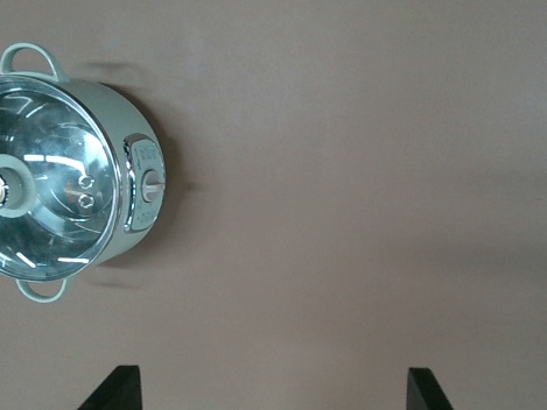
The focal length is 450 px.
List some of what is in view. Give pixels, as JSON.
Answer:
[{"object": "steel pot", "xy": [35, 176]}]

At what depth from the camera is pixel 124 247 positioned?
592 millimetres

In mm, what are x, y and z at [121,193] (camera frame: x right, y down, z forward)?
(-171, -12, 523)

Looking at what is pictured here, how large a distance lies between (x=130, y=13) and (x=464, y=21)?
431mm

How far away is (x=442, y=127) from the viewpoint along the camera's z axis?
56.7 cm

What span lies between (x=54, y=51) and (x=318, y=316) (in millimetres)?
524

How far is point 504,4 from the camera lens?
530 mm

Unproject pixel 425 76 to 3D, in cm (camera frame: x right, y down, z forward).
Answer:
(19.1, -16.2, 56.1)

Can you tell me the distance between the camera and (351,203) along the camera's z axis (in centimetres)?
60.7

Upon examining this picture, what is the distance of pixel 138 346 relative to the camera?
2.328ft

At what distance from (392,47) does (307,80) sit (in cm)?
11.4

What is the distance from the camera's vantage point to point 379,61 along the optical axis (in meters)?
0.569

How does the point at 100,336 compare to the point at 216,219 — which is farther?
the point at 100,336

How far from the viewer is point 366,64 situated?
573mm

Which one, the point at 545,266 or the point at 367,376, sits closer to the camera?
the point at 545,266

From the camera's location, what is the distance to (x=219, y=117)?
62.1 centimetres

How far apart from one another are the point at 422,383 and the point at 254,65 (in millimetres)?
529

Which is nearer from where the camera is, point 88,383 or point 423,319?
point 423,319
